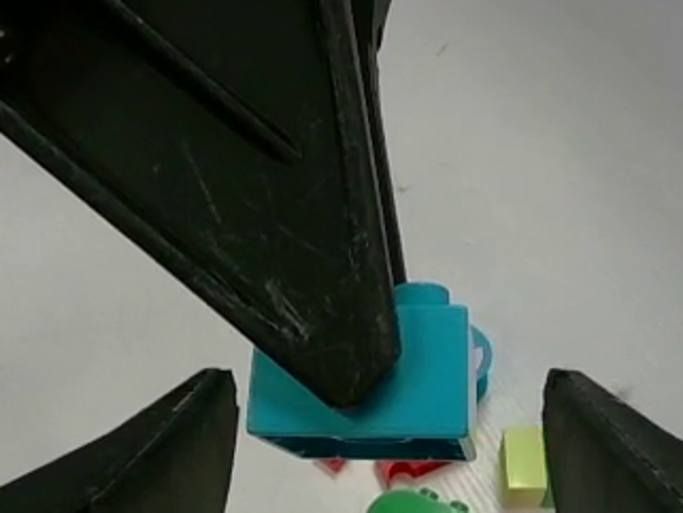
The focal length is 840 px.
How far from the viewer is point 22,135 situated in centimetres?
11.8

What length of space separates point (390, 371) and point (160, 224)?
39mm

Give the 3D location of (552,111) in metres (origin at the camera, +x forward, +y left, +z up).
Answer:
(0.571, -0.145, 0.099)

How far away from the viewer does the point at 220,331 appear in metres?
0.49

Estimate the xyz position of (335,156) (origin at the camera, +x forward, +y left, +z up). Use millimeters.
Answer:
(120, 1, 14)

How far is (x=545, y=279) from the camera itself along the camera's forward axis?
49.5 cm

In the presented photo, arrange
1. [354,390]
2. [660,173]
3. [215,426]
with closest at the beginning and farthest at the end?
1. [354,390]
2. [215,426]
3. [660,173]

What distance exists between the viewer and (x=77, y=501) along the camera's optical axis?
8.9cm

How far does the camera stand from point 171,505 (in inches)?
4.31

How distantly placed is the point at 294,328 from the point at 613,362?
38.3 centimetres

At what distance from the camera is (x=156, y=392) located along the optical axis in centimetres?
47.4

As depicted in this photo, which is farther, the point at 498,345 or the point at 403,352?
the point at 498,345

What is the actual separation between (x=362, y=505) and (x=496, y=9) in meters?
0.39

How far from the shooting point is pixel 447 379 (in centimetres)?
11.8

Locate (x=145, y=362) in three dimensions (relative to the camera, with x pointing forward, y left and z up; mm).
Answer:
(485, 111, -61)

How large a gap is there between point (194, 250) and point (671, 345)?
40.6 cm

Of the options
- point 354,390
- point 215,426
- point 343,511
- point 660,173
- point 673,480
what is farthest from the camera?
point 660,173

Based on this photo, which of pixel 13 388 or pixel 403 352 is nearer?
pixel 403 352

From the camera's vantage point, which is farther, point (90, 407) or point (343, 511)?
point (90, 407)

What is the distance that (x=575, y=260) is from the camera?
19.73 inches

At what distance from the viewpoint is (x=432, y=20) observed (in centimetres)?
63.2

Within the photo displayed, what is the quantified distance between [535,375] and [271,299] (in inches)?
14.49

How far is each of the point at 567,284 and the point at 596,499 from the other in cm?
39.9
